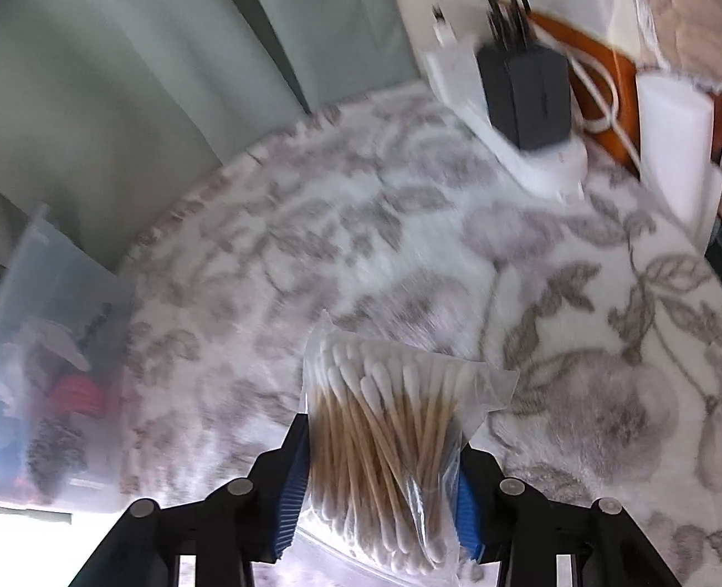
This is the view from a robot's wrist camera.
Operator: Is the surface at (561,150) less than 10 inches from the camera?
[A] No [B] Yes
Robot: [B]
Operator: Which object lies further away from the lens, the surface at (572,396) or the surface at (576,239)?
[A] the surface at (576,239) [B] the surface at (572,396)
Robot: [A]
Operator: Find out if the surface at (583,301) is farther than 3.9 inches from the camera
[A] Yes [B] No
Robot: [A]
Operator: Checking: how far is the surface at (501,294) from the surface at (127,287)?
[A] 3 inches [B] 15 inches [C] 5 inches [D] 8 inches
Robot: [B]
Operator: distance camera the surface at (501,294)
[A] 7 inches [B] 3 inches [C] 1 inch
Robot: [A]
